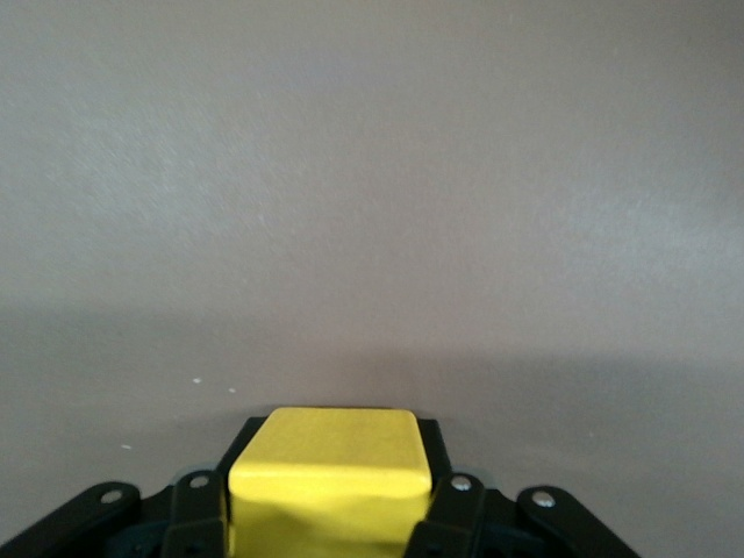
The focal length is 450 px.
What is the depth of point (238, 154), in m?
0.160
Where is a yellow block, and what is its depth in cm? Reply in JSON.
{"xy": [331, 483], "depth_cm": 10.6}
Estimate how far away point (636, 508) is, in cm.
16.2
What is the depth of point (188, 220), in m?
0.160
